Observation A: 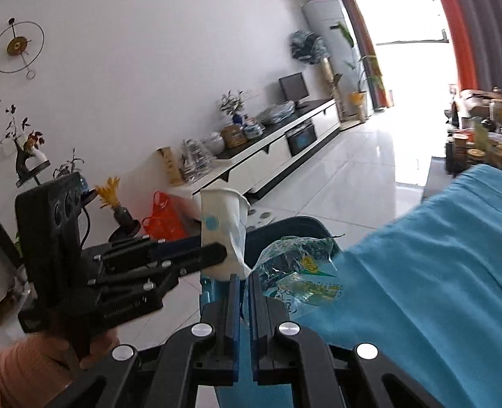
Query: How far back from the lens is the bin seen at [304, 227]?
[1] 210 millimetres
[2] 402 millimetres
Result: 2
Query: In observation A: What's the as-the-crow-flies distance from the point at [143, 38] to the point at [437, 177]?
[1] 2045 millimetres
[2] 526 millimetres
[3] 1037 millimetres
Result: 1
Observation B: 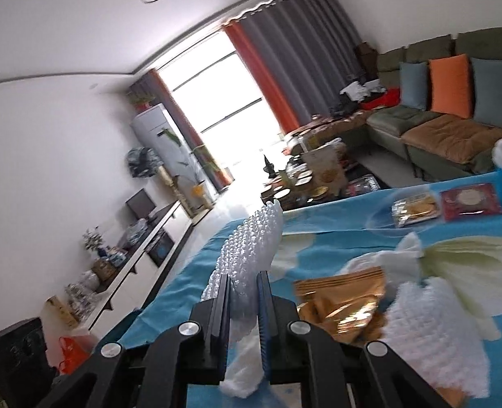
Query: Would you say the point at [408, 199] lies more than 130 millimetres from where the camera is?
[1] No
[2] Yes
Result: 2
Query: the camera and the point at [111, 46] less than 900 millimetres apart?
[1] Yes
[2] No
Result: 2
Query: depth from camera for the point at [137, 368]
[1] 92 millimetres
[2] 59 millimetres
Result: 2
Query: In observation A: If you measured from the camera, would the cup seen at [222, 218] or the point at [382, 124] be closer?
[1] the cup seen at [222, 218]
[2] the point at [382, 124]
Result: 1
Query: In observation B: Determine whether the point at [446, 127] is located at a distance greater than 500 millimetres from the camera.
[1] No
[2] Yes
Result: 2
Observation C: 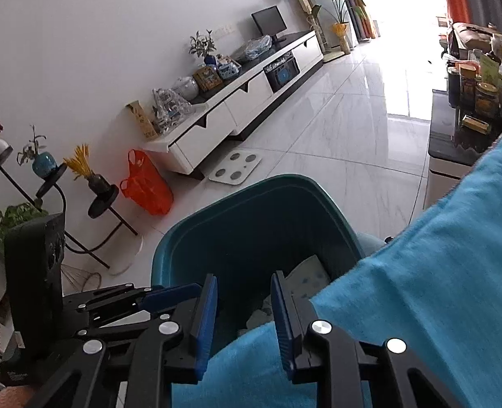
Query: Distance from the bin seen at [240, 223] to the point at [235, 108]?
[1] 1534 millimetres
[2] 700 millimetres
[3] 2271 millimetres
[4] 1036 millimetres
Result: 1
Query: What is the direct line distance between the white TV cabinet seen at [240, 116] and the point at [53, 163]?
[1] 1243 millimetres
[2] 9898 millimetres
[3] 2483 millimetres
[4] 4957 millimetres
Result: 1
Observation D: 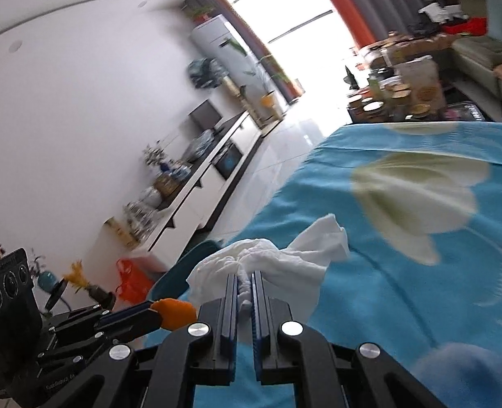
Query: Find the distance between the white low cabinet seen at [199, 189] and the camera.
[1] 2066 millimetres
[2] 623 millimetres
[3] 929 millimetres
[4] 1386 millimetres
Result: 1
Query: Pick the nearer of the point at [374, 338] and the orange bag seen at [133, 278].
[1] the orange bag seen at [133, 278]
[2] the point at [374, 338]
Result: 2
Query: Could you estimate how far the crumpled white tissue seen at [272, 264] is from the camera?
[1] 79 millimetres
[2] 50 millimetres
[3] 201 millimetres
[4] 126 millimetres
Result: 4
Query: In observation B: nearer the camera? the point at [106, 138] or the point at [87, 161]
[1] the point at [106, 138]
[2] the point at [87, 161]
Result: 2
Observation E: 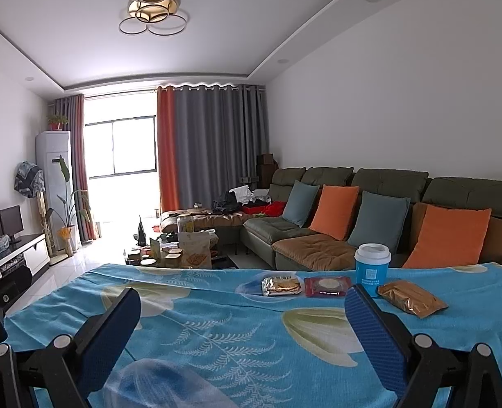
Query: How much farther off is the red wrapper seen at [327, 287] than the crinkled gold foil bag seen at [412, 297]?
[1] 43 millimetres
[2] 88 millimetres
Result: 2
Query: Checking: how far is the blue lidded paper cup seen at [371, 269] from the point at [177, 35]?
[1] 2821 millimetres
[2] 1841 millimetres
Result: 1
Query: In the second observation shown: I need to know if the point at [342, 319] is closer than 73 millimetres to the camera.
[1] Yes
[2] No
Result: 2
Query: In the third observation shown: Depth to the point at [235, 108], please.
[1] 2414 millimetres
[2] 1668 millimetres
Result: 2
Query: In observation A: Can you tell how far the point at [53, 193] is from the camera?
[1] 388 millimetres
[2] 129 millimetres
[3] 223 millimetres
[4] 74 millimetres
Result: 2
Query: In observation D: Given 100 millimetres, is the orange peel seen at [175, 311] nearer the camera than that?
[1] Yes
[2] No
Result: 2
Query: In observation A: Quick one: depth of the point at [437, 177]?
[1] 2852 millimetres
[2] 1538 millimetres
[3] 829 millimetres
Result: 3
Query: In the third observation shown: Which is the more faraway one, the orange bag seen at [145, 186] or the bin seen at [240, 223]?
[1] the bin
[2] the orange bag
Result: 2
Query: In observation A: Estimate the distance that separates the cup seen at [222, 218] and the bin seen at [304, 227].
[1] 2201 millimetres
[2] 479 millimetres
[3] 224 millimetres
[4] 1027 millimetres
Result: 3
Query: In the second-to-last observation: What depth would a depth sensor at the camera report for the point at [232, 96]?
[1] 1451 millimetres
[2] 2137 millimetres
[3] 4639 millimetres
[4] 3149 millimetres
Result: 4
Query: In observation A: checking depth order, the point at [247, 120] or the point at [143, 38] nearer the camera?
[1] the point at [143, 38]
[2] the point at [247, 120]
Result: 1
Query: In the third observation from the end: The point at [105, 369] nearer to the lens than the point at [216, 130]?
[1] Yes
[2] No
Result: 1
